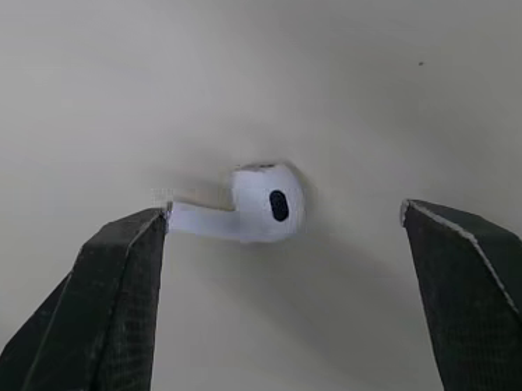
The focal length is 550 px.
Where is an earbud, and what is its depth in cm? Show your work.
Position in the image: (265, 190)
Endpoints: (235, 171), (235, 239)
Apparent size = 239 − 171 = 68 px
Actual size ≈ 1.5 cm
Depth = focal length × actual size ÷ apparent size = 550 × 1.5 ÷ 68 = 12.1 cm
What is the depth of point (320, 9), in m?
0.11
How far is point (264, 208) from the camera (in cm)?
11.9
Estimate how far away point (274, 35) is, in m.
0.12
